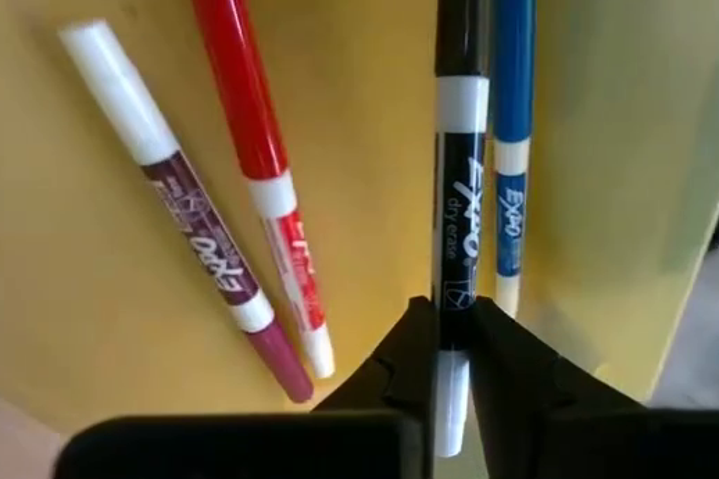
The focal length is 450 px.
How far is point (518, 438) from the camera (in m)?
0.07
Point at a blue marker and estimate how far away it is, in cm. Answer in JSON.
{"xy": [514, 128], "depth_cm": 12.3}
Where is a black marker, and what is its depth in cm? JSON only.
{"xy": [460, 156], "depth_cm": 8.9}
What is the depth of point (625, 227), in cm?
13.6
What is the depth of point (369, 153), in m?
0.13
